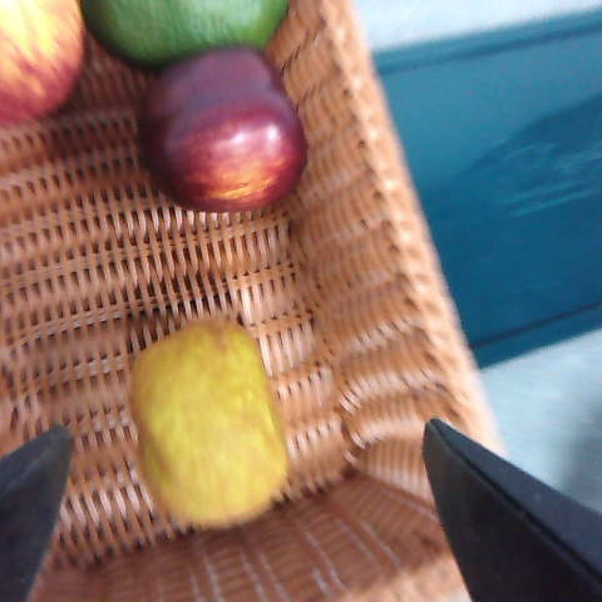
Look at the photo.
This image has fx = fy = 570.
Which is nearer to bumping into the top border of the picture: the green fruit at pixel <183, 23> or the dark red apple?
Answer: the green fruit
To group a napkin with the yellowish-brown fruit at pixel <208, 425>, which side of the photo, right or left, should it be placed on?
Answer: left
